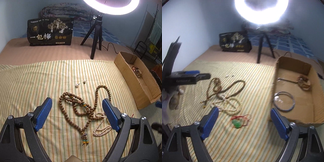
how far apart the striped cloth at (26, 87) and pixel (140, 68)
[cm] roughly 53 centimeters
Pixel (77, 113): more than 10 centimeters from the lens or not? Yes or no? yes
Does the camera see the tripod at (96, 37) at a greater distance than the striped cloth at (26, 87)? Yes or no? yes
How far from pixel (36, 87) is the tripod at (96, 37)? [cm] roughly 30 centimeters
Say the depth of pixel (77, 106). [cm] roughly 19 centimeters
